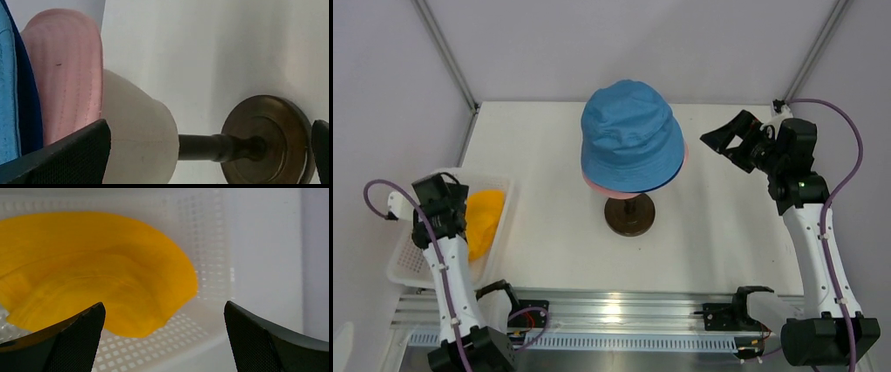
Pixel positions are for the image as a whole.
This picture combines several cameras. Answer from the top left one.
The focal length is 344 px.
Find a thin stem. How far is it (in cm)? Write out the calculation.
Position in the image: (211, 147)
Edges: (223, 133), (223, 162)
Size in the image = 162 − 133 = 29 px
True size ≈ 3.9 cm
Distance = focal length × true size / size in the image = 344 × 3.9 / 29 = 46.3 cm
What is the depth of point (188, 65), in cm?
64.1
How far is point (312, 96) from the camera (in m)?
0.454
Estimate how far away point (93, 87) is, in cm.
19.6
